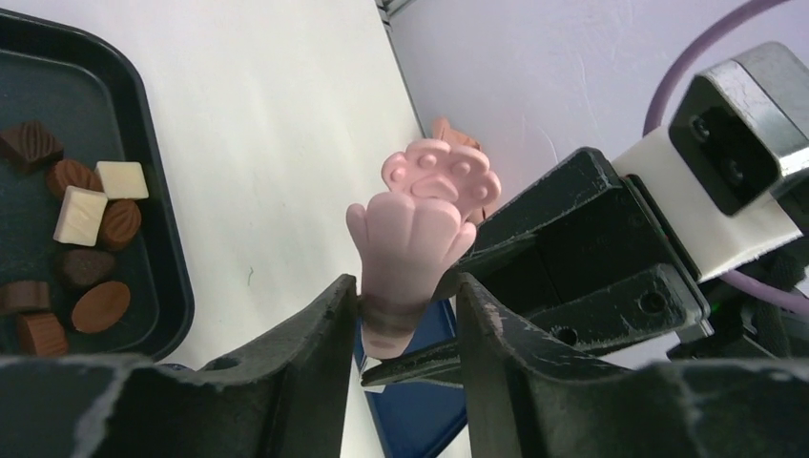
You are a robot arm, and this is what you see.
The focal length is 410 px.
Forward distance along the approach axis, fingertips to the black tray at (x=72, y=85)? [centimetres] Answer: 19.0cm
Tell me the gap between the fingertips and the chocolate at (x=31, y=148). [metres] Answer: 0.266m
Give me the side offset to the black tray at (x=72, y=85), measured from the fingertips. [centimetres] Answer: Left: 24.3cm
